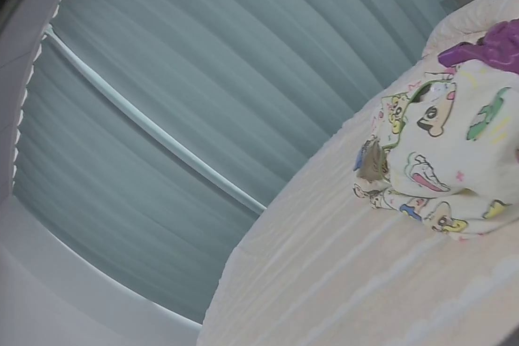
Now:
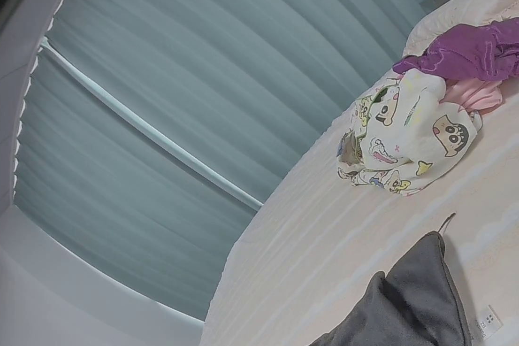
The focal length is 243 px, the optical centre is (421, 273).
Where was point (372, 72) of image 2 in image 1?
[388, 72]
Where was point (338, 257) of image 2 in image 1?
[357, 314]
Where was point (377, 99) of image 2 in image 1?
[415, 98]
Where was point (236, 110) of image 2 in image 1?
[240, 106]
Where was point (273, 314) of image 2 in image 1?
out of view
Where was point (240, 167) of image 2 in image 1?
[242, 168]
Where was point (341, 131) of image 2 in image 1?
[357, 135]
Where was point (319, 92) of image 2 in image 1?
[330, 90]
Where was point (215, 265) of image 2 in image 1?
[214, 268]
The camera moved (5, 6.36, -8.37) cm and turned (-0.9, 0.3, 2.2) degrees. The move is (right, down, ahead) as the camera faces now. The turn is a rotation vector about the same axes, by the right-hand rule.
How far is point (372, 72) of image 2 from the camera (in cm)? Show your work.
Match in image 1: (388, 72)
Lens distortion: too large to triangulate
Estimated depth ≈ 117.1 cm
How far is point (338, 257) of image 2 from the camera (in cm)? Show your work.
Match in image 1: (357, 314)
Lens distortion: small
Corrected for the turn = (357, 314) rotated by (0.9, -0.3, -2.2) degrees = (357, 313)
Shift in y = 313 - 257 = 56 px
Pixels from centre = 313 - 273 = 40 px
Depth = (focal length · move down - pixels from centre · move ahead) / shift = (243 · 6.36 - 40 · (-8.37)) / 56 = (1545.48 - (-334.8)) / 56 = 1880.28 / 56 = 33.6 cm
